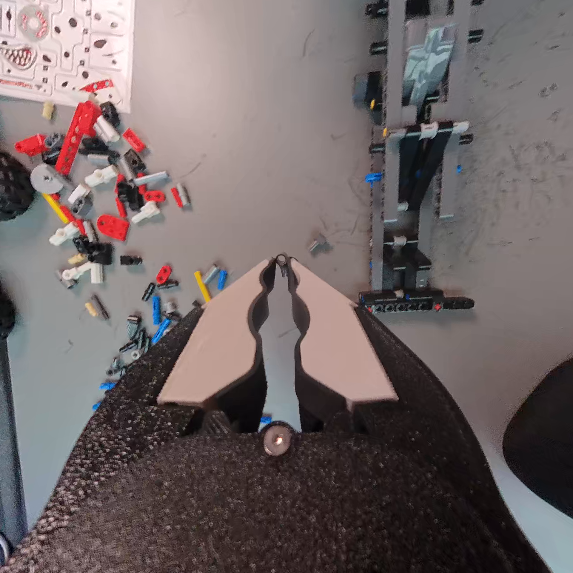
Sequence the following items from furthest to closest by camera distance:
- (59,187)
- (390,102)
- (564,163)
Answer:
1. (59,187)
2. (564,163)
3. (390,102)

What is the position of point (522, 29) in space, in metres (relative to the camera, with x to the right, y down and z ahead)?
(0.159, -0.173, 0.162)

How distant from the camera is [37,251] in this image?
0.204m

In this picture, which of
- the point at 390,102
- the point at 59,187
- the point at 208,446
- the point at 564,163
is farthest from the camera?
the point at 59,187

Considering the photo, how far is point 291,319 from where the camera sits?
198mm

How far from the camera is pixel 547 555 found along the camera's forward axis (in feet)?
0.677

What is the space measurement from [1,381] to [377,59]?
41.3cm

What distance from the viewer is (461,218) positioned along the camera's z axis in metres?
0.180

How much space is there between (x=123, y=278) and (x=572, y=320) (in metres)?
0.357

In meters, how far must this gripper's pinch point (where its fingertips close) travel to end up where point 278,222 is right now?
0.052

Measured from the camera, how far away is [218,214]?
0.192 metres

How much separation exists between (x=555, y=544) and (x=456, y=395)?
0.521ft

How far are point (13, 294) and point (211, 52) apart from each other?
0.258 meters

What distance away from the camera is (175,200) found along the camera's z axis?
0.189m

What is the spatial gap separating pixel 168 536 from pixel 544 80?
29.6 centimetres

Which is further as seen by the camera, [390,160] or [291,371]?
[291,371]

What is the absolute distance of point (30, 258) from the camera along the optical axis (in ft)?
0.674

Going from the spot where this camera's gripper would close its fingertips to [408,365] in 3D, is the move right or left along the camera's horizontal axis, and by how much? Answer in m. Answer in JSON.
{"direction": "right", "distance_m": 0.037}

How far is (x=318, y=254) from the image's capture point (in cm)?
19.1

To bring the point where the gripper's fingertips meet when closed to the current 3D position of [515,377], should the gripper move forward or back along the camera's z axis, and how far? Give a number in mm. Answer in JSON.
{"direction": "forward", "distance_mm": 38}

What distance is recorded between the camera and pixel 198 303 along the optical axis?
19.8cm

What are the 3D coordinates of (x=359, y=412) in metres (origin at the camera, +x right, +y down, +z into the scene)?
(0.019, 0.032, 0.062)

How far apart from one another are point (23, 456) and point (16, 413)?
4.4 centimetres

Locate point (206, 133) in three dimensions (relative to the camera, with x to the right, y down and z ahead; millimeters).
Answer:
(-62, -118, 185)

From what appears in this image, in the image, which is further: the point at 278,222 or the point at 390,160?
the point at 278,222

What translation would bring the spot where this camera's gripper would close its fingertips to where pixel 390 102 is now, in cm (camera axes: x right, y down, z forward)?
(5.7, -8.6, -2.1)

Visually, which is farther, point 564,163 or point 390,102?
point 564,163
